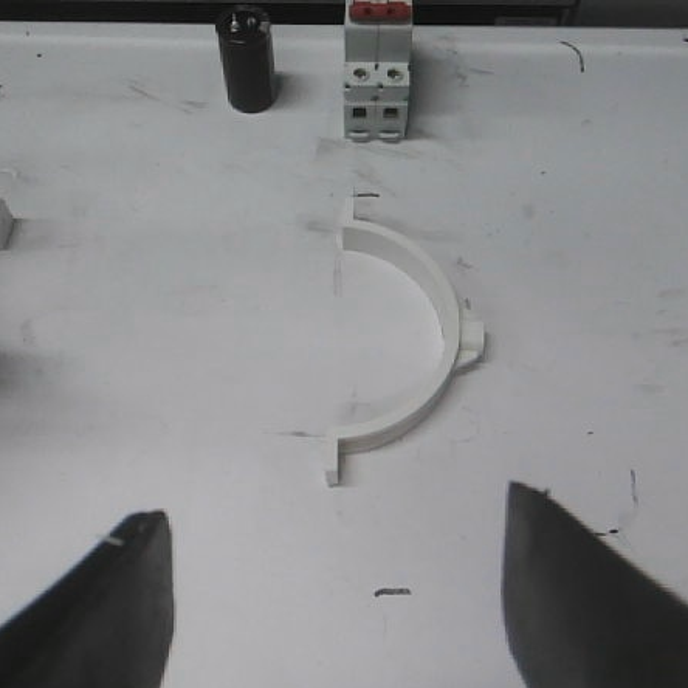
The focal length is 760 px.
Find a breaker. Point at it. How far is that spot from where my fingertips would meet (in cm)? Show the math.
Where the fingertips would meet: pixel (348, 563), depth ≈ 11.7 cm
Breaker: pixel (380, 109), depth ≈ 42.2 cm
Ahead = object depth − fingertip depth = 42.2 − 11.7 = 30.5 cm
Right of the fingertips ≈ 2.6 cm
Down from the fingertips ≈ -16.7 cm
Distance = √(ahead² + right² + down²) = √(30.5² + 2.6² + (-16.7)²) = 34.9 cm
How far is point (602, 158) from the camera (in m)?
0.435
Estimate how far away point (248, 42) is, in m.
0.416
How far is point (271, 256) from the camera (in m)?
0.409
